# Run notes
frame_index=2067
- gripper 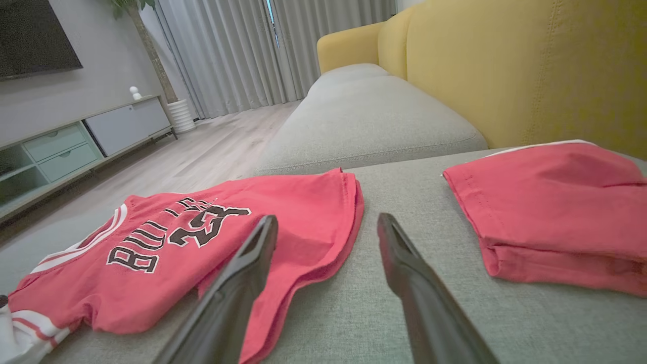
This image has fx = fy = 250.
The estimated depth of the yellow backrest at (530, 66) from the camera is 0.422 metres.
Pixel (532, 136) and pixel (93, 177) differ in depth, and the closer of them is pixel (532, 136).
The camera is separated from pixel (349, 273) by 0.203 metres.
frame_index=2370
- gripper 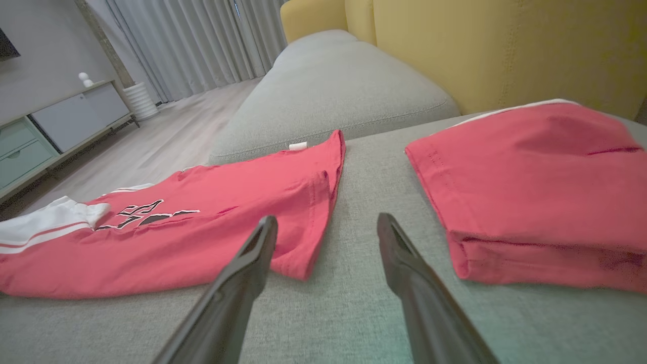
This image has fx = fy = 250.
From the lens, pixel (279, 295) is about 0.162 metres away.
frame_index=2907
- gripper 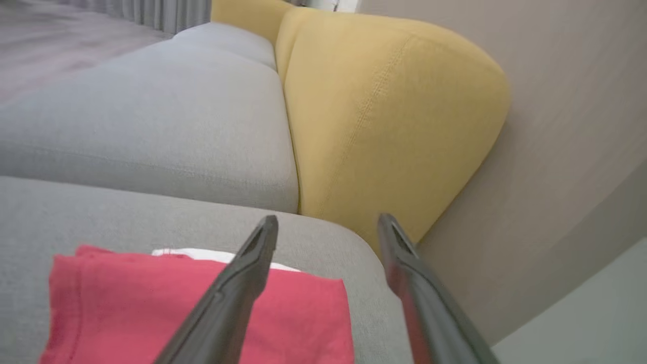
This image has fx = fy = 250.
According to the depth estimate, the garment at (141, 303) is 0.153 metres from the camera.
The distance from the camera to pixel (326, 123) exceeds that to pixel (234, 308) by 0.435 metres.
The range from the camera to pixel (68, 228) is 0.241 metres.
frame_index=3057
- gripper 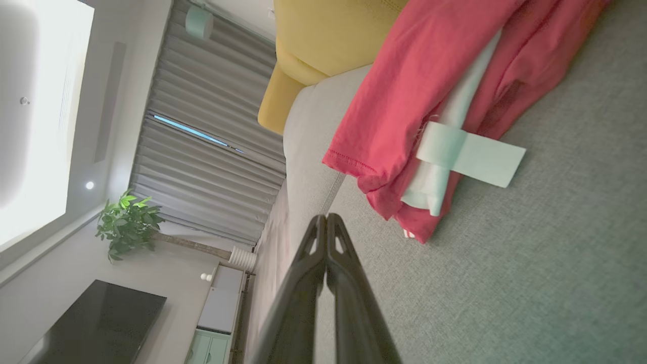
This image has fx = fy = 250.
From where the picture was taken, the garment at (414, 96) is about 0.174 metres away.
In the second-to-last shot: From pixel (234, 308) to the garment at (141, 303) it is 0.128 metres.
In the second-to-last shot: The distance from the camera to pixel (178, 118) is 0.511 metres.
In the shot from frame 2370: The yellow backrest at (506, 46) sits 0.389 metres from the camera.
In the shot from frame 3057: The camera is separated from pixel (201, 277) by 3.119 metres.
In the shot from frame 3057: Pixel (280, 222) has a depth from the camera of 2.876 metres.
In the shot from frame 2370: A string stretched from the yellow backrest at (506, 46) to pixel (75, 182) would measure 2.393 metres.
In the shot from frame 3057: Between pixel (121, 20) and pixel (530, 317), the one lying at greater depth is pixel (121, 20).
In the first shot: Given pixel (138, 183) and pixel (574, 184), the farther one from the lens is pixel (138, 183).
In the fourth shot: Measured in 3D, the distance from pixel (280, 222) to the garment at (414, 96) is 2.777 metres.
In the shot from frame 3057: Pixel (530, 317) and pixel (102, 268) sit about 3.638 metres from each other.
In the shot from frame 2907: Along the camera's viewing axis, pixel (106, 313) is 0.149 metres out.
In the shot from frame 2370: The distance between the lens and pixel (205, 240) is 0.204 metres.
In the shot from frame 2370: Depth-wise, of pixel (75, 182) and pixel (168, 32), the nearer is pixel (75, 182).
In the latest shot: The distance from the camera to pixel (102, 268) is 2.649 metres.
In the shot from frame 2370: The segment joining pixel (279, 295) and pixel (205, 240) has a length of 0.085 metres.
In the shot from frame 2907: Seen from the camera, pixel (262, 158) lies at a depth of 0.530 metres.
